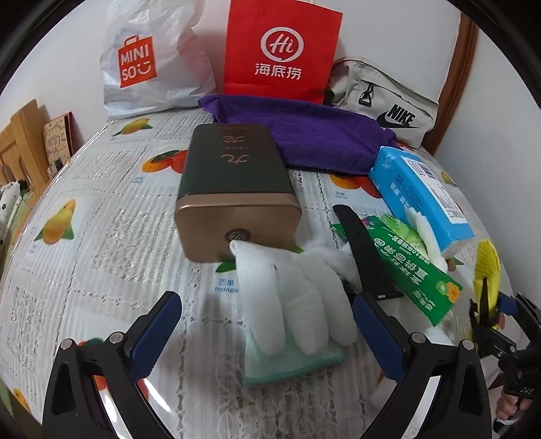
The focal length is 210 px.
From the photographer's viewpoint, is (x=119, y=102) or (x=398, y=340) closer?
(x=398, y=340)

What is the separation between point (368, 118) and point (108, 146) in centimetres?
52.4

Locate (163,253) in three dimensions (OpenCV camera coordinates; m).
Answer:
(-0.085, 0.016, 0.155)

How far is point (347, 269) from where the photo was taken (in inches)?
5.75

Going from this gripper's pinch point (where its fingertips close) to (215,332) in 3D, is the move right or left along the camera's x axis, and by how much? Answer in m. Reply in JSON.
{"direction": "left", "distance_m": 0.034}

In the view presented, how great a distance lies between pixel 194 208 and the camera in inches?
4.45

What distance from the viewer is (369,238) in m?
0.158

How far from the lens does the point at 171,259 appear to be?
154 millimetres

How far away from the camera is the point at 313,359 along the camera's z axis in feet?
0.364

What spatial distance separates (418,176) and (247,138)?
203 mm

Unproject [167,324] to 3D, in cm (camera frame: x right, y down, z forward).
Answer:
(-5.0, 4.4, 8.8)

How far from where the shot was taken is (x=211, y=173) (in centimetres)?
13.0

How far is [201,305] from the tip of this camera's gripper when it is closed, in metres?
0.049

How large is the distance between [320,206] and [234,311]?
0.465 ft

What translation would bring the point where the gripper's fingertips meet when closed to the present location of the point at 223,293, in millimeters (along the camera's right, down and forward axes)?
(-31, 8, 13)

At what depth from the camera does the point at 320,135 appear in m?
0.325

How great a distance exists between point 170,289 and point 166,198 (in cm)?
10.0

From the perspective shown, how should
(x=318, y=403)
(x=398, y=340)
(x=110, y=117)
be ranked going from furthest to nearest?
(x=110, y=117), (x=318, y=403), (x=398, y=340)

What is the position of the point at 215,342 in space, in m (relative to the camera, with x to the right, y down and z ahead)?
(-0.034, 0.071, 0.121)

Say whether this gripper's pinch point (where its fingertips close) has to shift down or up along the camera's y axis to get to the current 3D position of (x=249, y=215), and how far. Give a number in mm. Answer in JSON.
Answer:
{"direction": "up", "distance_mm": 46}

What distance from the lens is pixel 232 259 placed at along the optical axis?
15.9 cm

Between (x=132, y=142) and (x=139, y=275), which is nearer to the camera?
(x=139, y=275)

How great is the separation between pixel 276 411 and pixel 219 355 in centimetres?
5.3

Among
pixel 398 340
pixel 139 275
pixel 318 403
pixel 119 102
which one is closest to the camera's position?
pixel 398 340

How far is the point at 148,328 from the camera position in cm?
7.1

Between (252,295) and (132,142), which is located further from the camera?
(132,142)

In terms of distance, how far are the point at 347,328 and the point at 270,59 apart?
1.511 feet
